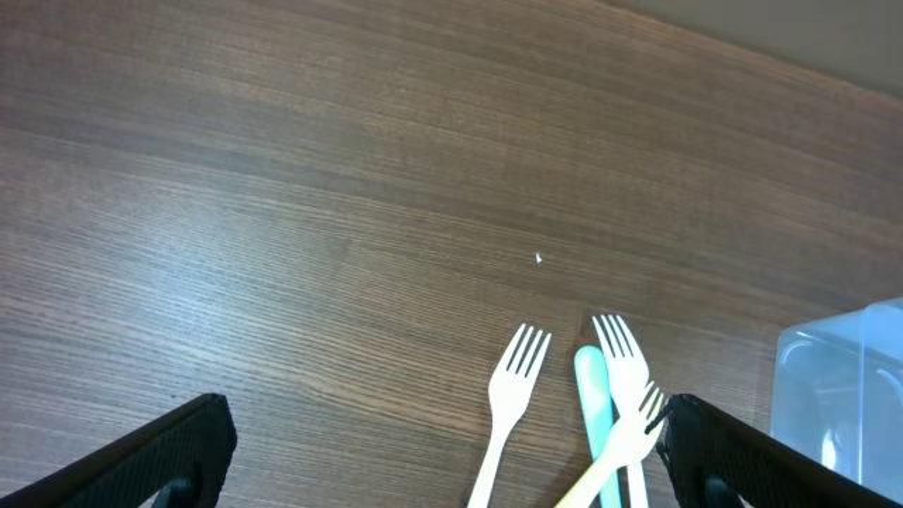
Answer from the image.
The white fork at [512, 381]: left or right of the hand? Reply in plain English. In this image, the white fork at [512, 381] sits on the gripper's right.
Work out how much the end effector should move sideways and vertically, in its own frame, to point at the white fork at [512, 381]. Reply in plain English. The in-plane displacement from the gripper axis to the white fork at [512, 381] amounts to 3.9 centimetres to the right and 12.6 centimetres down.
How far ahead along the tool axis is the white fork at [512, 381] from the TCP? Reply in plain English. The forward offset of the white fork at [512, 381] from the gripper's fingertips along the tool axis is 15.3 centimetres.
